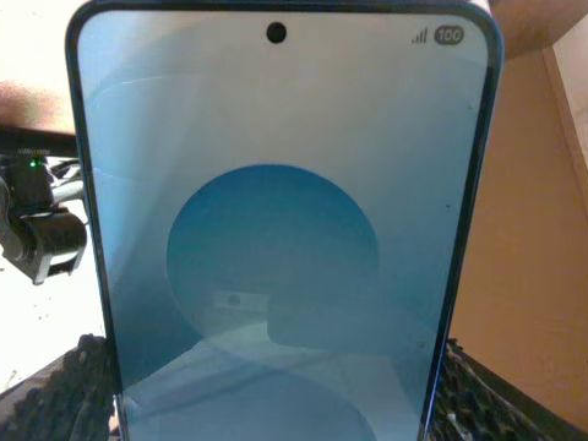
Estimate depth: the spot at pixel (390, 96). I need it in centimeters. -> 7.0 cm.
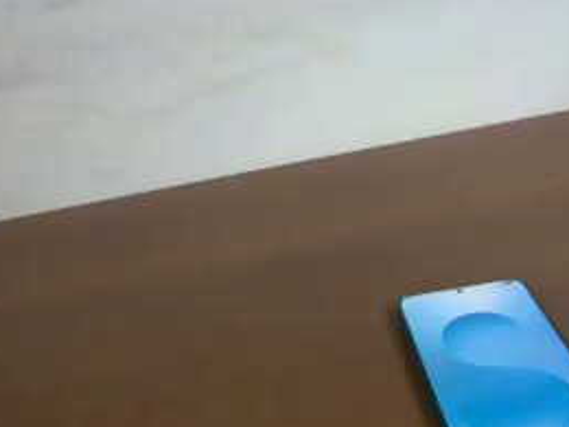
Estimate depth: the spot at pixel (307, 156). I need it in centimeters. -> 63.9 cm.
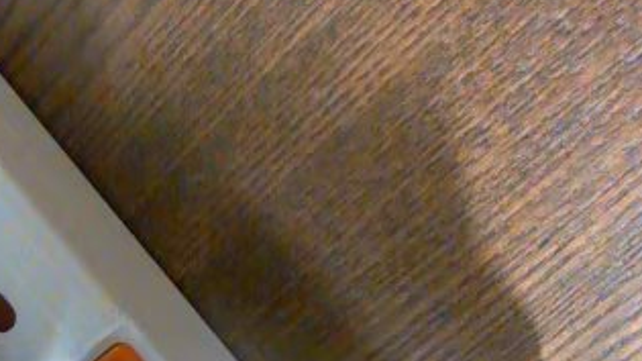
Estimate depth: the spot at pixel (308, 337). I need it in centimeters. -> 11.8 cm.
